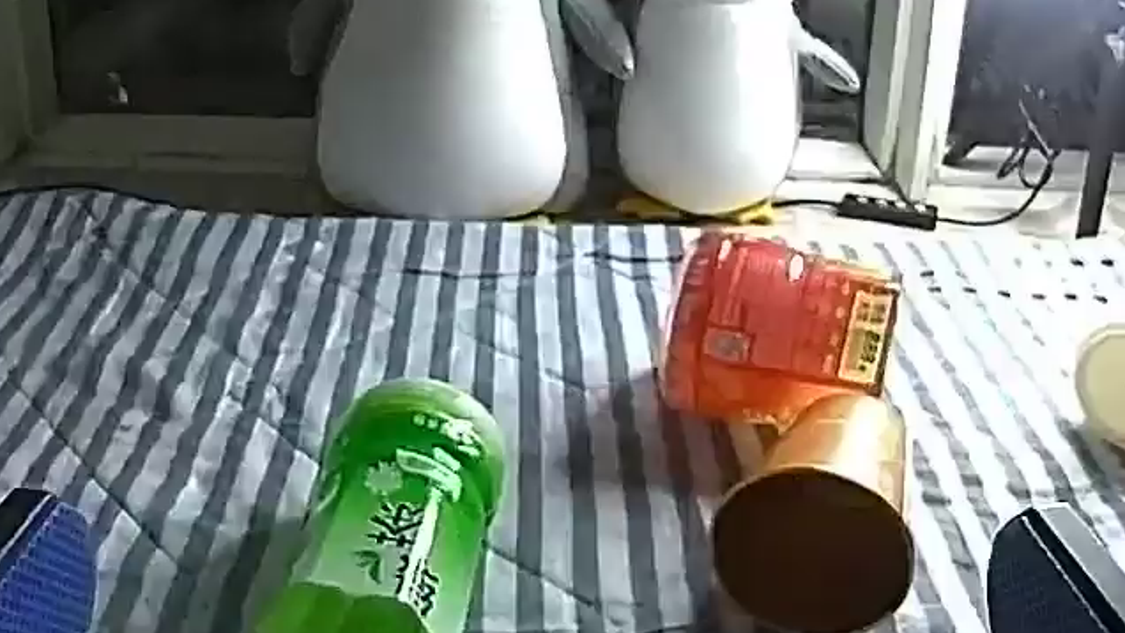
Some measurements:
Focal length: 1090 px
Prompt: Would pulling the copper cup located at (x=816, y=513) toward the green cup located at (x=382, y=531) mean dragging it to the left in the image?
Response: Yes.

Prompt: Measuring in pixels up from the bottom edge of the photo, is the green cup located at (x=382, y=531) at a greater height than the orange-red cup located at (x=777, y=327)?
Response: No.

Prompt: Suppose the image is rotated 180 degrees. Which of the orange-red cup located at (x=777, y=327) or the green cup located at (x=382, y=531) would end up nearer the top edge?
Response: The green cup.

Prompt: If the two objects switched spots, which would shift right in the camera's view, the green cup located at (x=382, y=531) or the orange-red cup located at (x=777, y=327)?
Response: The green cup.

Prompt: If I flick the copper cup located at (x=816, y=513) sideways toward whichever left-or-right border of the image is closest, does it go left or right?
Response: Right.

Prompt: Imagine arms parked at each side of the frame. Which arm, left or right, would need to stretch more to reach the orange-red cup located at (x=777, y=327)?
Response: Left.

